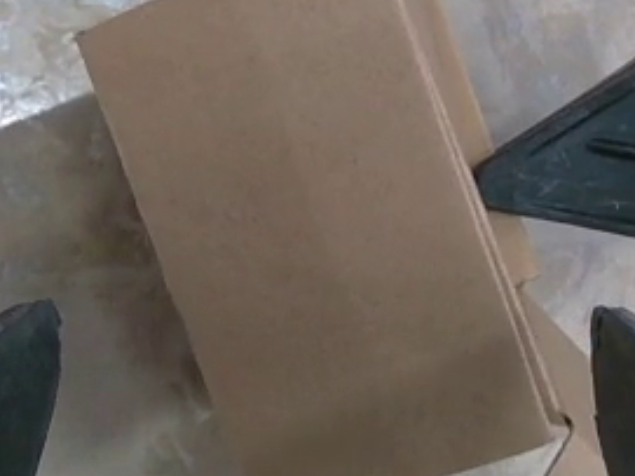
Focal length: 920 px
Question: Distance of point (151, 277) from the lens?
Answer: 24.6 centimetres.

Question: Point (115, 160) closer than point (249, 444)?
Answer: No.

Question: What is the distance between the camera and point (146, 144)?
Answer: 17.6 centimetres.

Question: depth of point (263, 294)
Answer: 17.8 centimetres.

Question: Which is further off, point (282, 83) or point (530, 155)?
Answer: Point (530, 155).

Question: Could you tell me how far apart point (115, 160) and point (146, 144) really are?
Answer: 7.1 centimetres.

